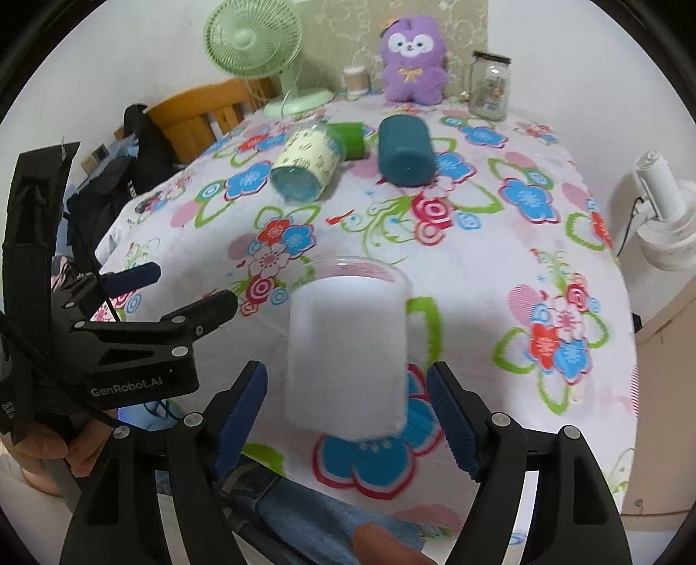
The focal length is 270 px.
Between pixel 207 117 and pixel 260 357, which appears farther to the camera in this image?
pixel 207 117

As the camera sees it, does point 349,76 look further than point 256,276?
Yes

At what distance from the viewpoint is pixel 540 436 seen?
0.205 ft

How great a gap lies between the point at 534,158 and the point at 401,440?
0.426 metres

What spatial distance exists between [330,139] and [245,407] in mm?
273

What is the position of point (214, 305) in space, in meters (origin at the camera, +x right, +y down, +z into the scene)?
(-0.074, 0.005, 0.137)

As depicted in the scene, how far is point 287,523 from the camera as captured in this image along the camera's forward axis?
0.661ft

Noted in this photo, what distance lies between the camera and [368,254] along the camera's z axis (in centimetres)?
23.3

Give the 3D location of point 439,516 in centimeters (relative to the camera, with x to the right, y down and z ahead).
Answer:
(5.8, 13.6, 11.7)

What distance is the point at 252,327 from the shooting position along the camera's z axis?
0.689ft

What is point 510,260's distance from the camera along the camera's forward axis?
0.208 meters

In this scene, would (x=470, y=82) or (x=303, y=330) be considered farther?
(x=470, y=82)

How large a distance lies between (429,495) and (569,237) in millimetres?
283

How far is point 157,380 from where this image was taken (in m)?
0.085

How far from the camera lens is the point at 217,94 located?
1.890 ft

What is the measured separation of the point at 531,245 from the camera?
8.38 inches

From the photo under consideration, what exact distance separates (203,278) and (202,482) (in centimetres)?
24.2
